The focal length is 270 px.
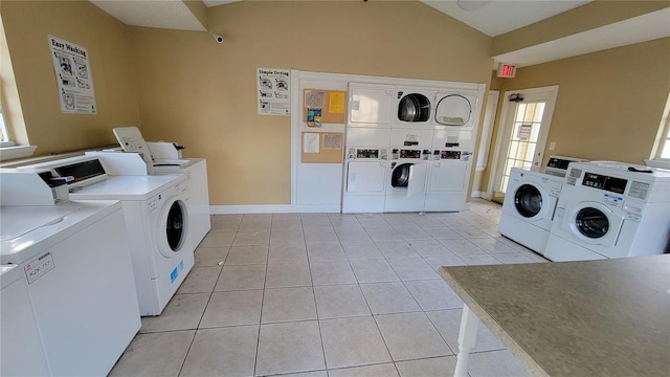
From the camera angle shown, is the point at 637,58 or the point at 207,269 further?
the point at 637,58

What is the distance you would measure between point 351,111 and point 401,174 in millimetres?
1310

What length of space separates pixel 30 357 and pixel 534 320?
1.73 meters

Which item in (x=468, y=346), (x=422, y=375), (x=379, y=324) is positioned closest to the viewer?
(x=468, y=346)

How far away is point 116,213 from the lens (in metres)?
1.50

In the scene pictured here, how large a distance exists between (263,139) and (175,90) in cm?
126

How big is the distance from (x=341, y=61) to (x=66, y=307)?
12.0 ft

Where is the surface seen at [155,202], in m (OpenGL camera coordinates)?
(-1.22, -0.10, -1.82)

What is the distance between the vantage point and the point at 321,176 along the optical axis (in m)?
4.07

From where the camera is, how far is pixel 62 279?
1144mm

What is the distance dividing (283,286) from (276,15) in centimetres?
332

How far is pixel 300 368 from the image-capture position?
5.19 feet

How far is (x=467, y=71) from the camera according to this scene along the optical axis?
4027 millimetres

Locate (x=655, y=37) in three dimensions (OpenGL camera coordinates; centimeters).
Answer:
(338, 159, -282)

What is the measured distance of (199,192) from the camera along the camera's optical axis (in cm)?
297

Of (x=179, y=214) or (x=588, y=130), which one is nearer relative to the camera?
(x=179, y=214)

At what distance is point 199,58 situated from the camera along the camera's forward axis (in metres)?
3.46

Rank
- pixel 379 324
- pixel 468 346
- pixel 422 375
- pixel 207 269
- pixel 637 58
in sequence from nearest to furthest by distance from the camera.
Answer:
pixel 468 346 < pixel 422 375 < pixel 379 324 < pixel 207 269 < pixel 637 58

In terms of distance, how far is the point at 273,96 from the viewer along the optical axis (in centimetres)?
368

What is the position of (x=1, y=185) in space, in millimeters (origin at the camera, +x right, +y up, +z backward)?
(-1720, 13, -1382)

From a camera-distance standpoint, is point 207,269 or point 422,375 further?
point 207,269

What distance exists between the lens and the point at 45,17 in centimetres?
206

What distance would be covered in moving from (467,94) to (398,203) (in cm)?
195
